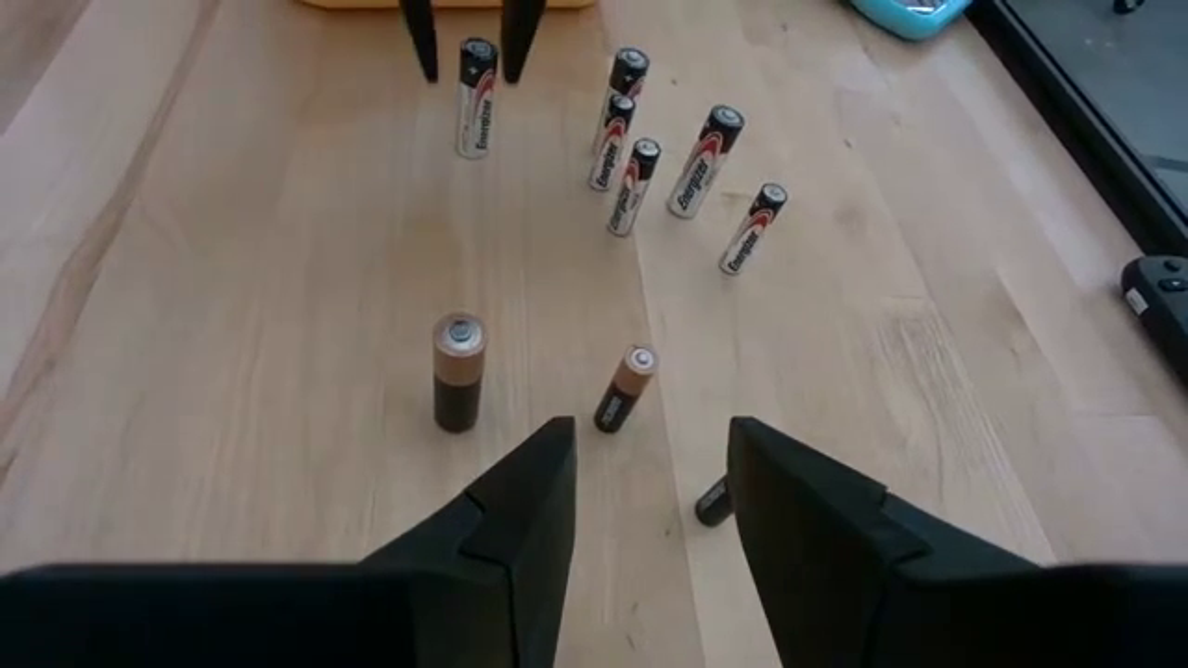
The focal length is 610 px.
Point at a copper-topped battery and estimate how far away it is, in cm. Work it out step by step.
Location: (459, 334)
Edges: (435, 372), (481, 372)
Apparent span = 481 - 435 = 46 px
Actual span: about 1.2 cm
Distance = focal length * actual span / apparent span = 610 * 1.2 / 46 = 15.9 cm
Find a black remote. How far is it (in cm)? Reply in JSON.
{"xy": [1153, 275], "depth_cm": 28.9}
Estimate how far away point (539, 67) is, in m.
0.304
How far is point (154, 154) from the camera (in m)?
0.223
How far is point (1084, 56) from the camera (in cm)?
251.8
